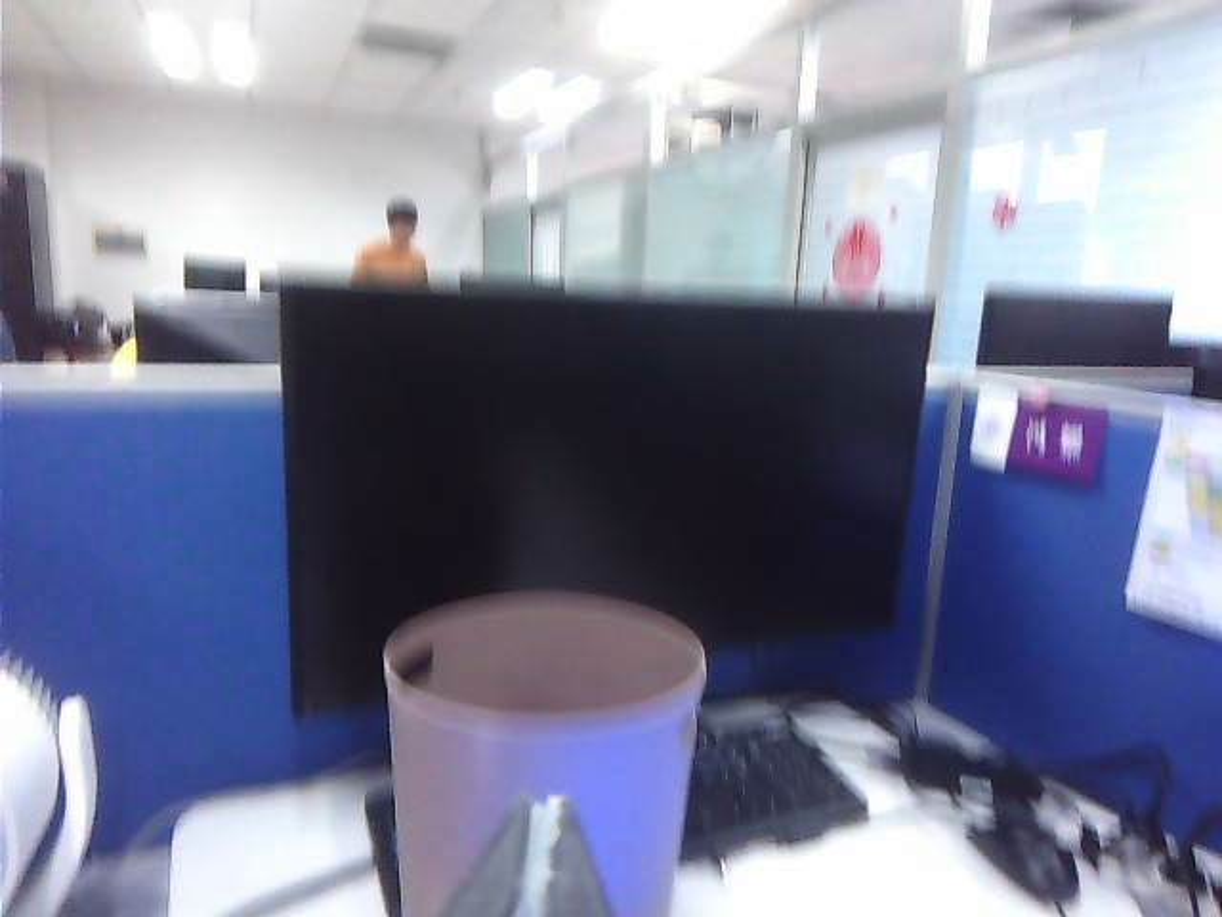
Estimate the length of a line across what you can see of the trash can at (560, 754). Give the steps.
Physical size ≈ 17.6 cm
Opposite edges: (392, 754), (692, 754)
Apparent size = 692 - 392 = 300 px
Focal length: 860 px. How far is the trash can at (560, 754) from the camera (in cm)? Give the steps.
Depth = focal length × physical size / apparent size = 860 × 17.6 / 300 = 50.5 cm
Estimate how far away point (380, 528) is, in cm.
69.9
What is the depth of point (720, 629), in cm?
85.7
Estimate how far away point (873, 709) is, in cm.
108.3
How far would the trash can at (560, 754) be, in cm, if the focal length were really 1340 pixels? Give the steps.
Depth = focal length × physical size / apparent size = 1340 × 17.6 / 300 = 78.6 cm
